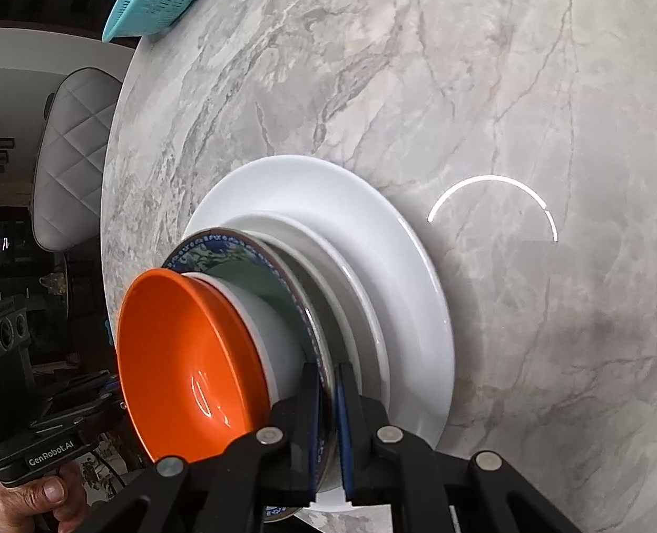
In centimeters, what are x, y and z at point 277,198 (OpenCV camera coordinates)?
(-2.9, -3.9, 17.9)

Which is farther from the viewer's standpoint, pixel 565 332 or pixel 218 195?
pixel 218 195

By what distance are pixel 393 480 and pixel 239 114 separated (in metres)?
0.25

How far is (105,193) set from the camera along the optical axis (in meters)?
0.44

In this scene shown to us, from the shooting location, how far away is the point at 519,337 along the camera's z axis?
0.12 m

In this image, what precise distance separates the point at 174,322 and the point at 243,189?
0.291 ft

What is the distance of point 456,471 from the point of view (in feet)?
0.22

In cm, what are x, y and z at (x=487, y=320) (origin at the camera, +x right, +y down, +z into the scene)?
(7.2, 2.3, 13.3)

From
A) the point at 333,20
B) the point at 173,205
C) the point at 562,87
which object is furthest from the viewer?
the point at 173,205

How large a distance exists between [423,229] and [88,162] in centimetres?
80.7

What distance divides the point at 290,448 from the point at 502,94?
0.17 meters

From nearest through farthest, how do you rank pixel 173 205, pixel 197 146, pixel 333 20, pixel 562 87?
pixel 562 87, pixel 333 20, pixel 197 146, pixel 173 205

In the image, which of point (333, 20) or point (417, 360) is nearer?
point (417, 360)

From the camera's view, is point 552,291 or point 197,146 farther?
point 197,146

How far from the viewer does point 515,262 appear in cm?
12.5

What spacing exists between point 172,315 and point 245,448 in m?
0.12

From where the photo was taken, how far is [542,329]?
117mm

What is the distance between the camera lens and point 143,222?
333mm

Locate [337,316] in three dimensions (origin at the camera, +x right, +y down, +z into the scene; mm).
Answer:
(4, 20, 129)

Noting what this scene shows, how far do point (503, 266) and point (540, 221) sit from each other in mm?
27

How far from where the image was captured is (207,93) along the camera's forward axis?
0.26 m

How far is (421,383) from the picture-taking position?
5.32 inches

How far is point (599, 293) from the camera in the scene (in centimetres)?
10.2
